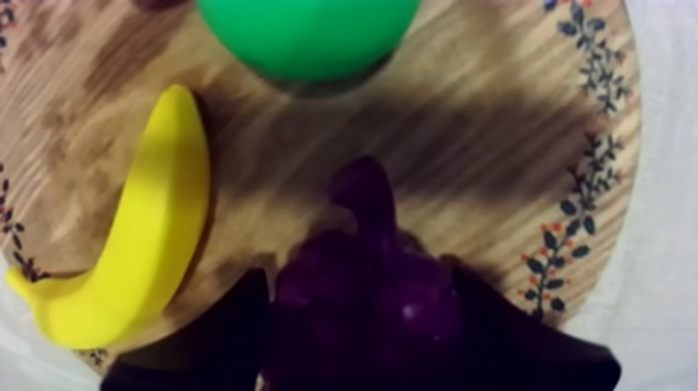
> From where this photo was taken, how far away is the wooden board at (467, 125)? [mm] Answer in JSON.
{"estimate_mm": 139}
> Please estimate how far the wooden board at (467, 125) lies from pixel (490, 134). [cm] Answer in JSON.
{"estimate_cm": 0.9}
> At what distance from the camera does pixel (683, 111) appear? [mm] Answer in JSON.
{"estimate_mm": 129}
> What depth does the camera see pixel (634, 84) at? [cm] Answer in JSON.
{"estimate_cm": 11.9}
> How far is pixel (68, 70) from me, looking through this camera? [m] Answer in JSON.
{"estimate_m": 0.146}
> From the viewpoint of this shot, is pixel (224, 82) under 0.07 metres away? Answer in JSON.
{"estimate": false}
